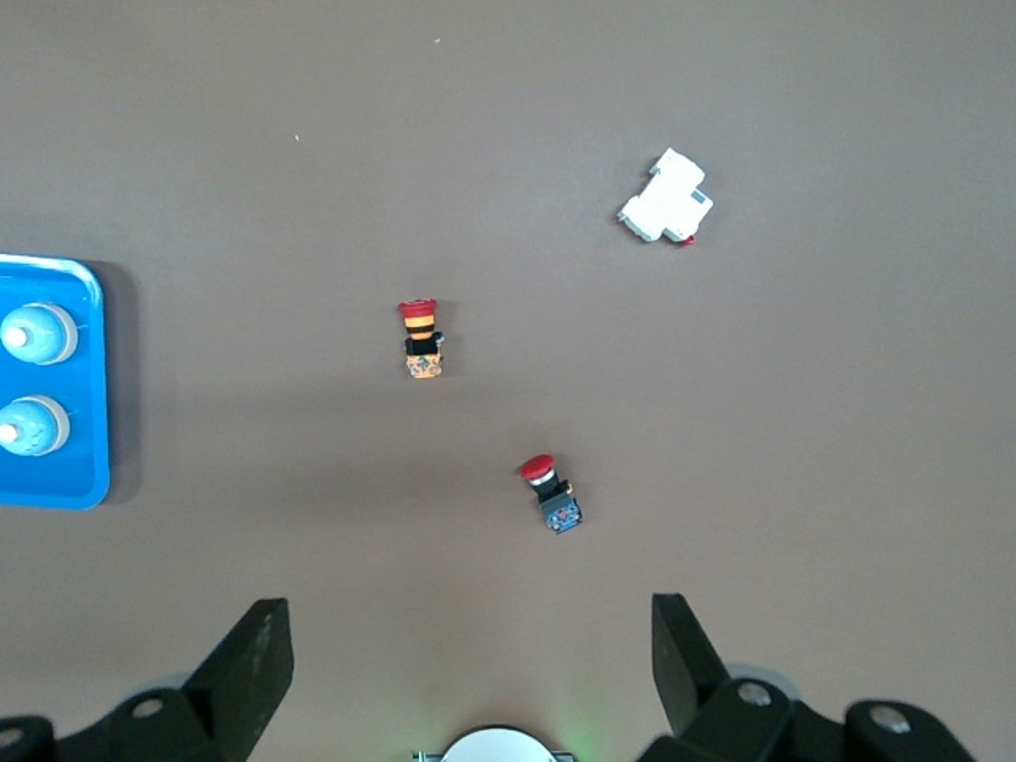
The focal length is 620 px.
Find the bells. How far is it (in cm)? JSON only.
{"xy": [30, 424], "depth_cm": 62.7}
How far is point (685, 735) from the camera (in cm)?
9.1
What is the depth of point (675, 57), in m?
0.59
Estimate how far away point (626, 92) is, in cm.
59.7
